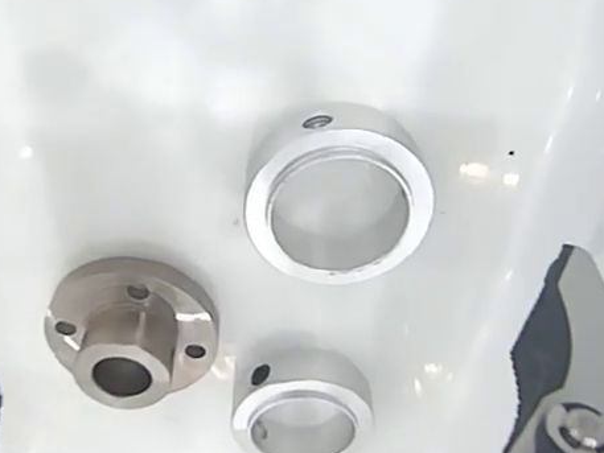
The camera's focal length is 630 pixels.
Query: Looking at this photo directly, which side of the picture is the flanged metal hub on, left or right?
Result: Left
Query: To push the flanged metal hub off the nearer of the photo's left and right edges, which side of it do I poke, left or right?
Result: Right
